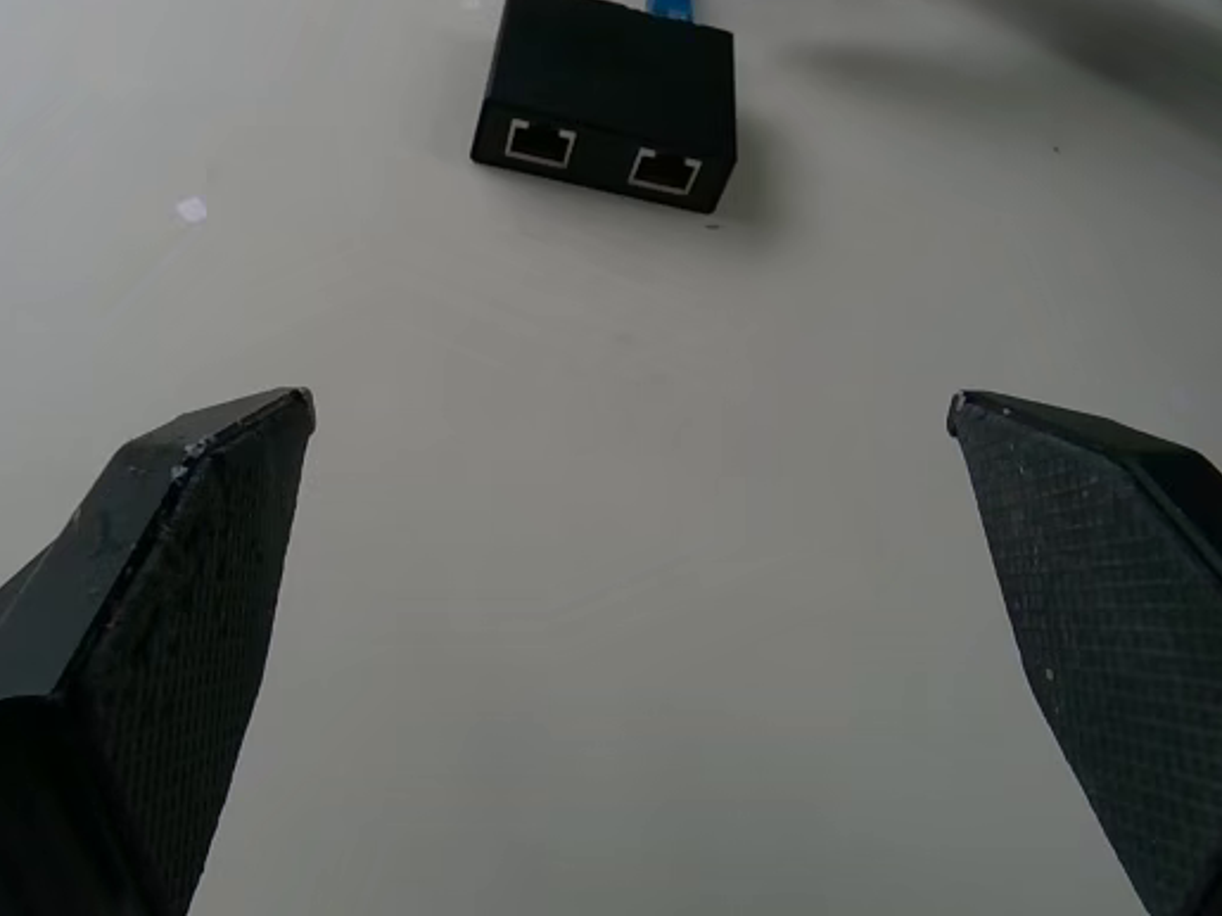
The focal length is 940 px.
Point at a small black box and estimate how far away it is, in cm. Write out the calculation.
Location: (608, 96)
Endpoints: (492, 69), (733, 123)
Size in pixels = √((733 - 492)² + (123 - 69)²) = 247 px
True size ≈ 5.7 cm
Distance = focal length · true size / size in pixels = 940 · 5.7 / 247 = 21.7 cm
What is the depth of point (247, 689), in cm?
8.1
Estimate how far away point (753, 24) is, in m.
0.260
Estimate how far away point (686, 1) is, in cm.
25.5
